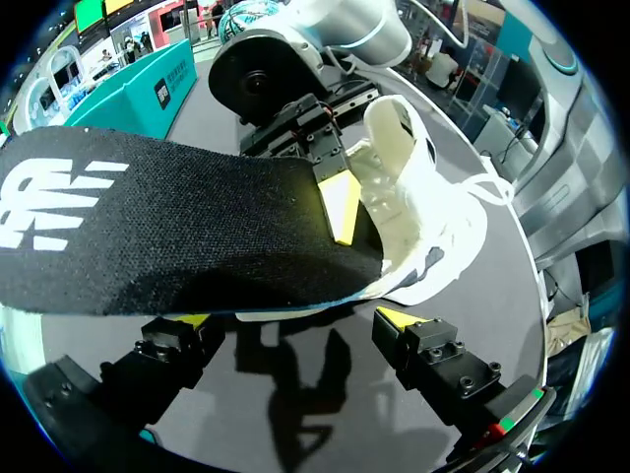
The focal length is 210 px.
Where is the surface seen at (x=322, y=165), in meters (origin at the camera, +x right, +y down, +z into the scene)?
(0.008, -0.042, 0.119)

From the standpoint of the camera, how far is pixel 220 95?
0.11m

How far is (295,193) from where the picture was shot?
99 mm

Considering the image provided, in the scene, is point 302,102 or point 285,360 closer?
point 302,102

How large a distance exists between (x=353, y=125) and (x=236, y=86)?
24.2 centimetres

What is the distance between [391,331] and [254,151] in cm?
15.5

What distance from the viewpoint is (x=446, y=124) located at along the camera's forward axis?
1.174ft

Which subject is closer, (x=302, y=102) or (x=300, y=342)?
(x=302, y=102)

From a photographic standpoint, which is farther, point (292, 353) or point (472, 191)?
point (472, 191)

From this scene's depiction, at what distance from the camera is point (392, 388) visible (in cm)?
14.7

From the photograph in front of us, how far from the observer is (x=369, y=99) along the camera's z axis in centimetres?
12.4

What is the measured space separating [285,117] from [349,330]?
7.25 inches

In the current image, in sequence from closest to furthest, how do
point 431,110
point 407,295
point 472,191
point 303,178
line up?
1. point 303,178
2. point 407,295
3. point 472,191
4. point 431,110

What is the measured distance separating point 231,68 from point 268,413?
269 mm

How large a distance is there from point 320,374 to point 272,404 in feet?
0.17

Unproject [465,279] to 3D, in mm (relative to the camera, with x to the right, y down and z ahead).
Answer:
(190, 53, 198)

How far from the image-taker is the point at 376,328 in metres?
0.09

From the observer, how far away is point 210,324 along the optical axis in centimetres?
8.1

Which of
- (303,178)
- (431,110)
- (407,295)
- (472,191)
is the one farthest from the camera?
(431,110)

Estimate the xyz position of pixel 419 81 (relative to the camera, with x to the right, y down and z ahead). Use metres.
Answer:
(1.559, -2.176, 2.012)

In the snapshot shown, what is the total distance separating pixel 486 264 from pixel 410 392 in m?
0.20

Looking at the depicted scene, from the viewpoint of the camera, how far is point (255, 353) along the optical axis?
0.521 feet

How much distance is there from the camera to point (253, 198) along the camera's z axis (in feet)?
0.25
